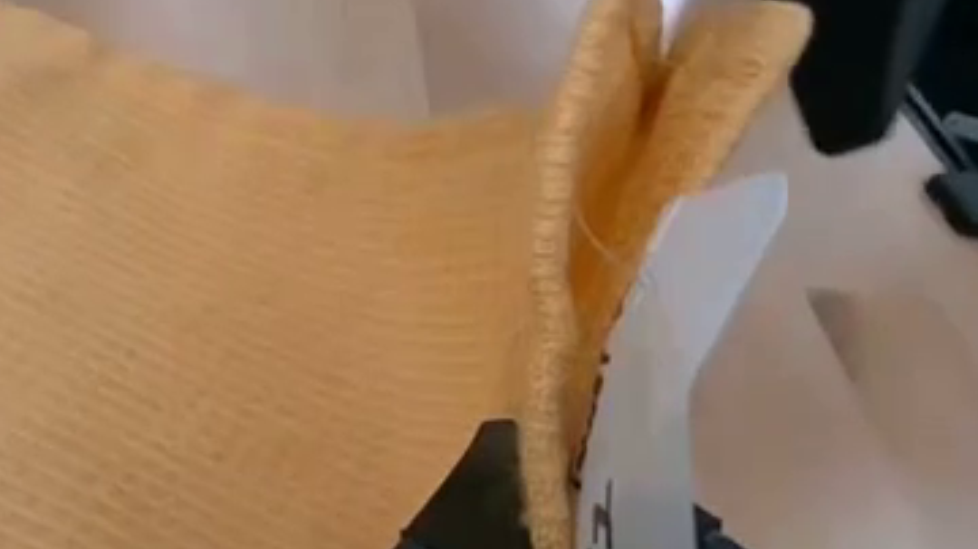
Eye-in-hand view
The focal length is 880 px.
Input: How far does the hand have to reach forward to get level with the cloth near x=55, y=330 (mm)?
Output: 54
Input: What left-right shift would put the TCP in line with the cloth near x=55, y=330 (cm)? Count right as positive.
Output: -8.2
